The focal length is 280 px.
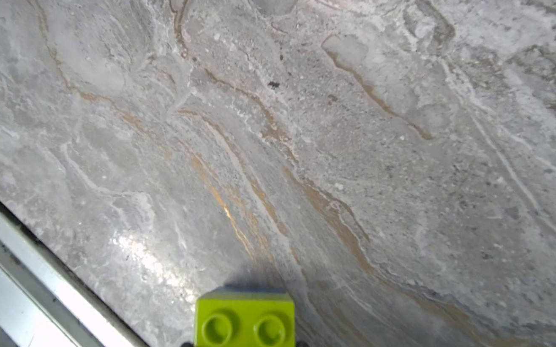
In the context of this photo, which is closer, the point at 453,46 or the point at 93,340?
the point at 93,340

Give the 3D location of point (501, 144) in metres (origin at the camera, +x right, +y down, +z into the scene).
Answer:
(0.099, -0.011, 0.141)

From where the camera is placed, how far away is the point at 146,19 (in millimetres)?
158

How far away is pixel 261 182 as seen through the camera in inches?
5.46

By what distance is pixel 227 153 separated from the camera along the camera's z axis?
14.2 centimetres

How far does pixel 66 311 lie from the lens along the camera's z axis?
12.5 cm

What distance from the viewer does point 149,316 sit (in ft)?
0.41

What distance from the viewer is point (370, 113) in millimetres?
145

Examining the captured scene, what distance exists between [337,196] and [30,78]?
18.1cm

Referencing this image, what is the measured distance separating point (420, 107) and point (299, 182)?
0.07 metres

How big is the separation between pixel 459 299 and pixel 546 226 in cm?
4.7

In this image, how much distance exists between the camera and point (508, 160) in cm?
14.0

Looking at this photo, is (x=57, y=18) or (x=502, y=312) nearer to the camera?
(x=502, y=312)

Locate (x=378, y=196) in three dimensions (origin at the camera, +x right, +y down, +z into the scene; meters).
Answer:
(0.046, 0.010, 0.137)

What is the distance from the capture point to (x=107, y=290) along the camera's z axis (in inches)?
5.04

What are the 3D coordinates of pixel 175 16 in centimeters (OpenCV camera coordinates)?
(-5.8, -8.0, 15.8)

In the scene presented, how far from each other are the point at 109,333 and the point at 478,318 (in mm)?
166

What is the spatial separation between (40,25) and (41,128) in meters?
0.06

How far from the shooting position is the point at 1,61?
0.15 metres

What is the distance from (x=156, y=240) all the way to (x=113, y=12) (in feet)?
0.41

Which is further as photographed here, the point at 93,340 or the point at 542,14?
the point at 542,14
